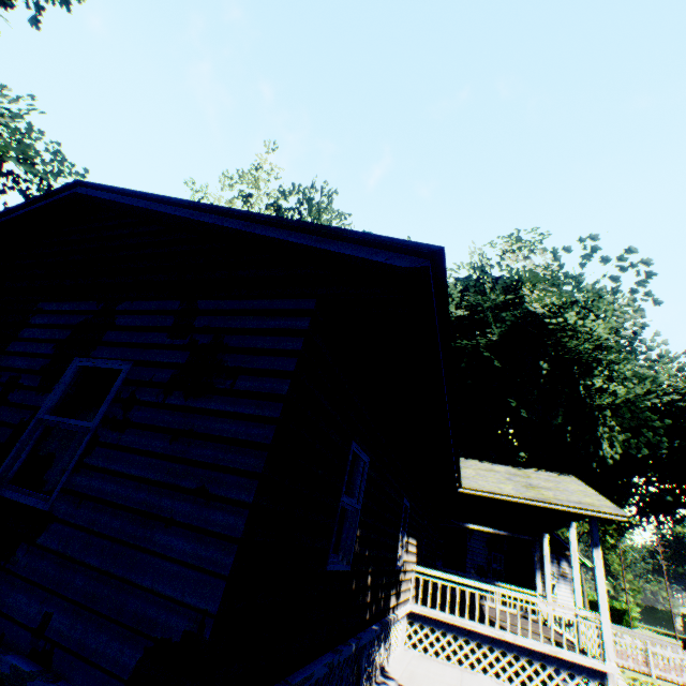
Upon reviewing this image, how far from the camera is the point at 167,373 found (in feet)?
12.2

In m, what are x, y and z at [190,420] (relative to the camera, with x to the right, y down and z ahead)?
(-1.47, 0.75, 3.29)

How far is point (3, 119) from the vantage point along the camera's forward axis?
2089 cm

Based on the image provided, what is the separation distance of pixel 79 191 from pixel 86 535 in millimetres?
5779

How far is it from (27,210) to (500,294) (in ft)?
62.2

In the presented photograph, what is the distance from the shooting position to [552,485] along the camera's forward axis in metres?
12.3

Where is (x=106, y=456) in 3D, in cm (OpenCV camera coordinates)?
(-232, 111, 337)

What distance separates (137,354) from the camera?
4039 mm

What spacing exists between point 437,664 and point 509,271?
17.1 metres

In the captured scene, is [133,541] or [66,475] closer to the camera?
[133,541]

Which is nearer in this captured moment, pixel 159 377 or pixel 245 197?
pixel 159 377

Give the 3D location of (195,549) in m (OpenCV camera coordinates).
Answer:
(-1.13, 1.58, 2.63)

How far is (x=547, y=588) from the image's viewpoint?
587 inches

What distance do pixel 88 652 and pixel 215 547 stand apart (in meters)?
1.11

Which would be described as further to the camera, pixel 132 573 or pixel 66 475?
pixel 66 475

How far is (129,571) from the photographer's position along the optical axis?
8.82 feet

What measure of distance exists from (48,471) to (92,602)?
10.2m

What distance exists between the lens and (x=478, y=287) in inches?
776

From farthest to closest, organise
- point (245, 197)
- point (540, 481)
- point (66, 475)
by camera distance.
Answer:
1. point (245, 197)
2. point (540, 481)
3. point (66, 475)

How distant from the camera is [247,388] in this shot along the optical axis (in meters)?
3.30

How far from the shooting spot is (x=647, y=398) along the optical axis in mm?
16438

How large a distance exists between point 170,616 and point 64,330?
162 inches

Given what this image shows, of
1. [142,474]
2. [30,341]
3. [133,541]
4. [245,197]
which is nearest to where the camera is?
[133,541]
